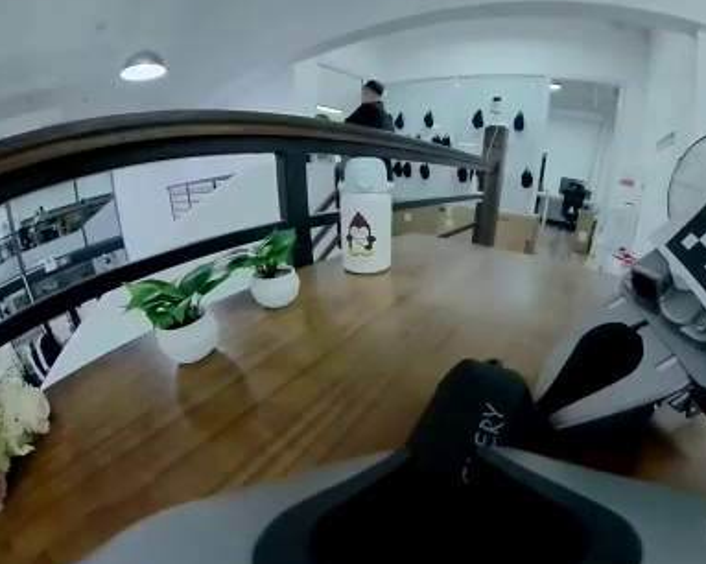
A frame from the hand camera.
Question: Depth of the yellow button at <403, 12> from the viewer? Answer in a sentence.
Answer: No yellow button in view, so I can't say.

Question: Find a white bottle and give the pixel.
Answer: <367, 214>

